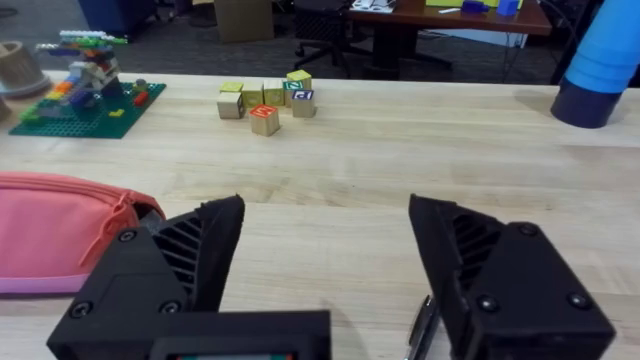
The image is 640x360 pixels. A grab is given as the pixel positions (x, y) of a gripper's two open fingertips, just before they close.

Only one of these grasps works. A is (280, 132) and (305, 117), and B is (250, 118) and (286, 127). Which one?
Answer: B

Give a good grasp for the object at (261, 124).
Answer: [[249, 121], [281, 130]]

